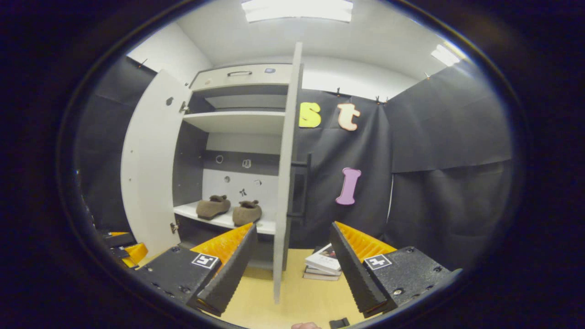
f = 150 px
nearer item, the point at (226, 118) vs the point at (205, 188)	The point at (226, 118)
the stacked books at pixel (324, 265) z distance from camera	20.3 inches
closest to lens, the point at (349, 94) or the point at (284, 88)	The point at (284, 88)
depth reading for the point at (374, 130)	39.7 inches
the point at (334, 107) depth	42.4 inches
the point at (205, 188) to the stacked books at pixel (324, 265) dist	30.6 inches
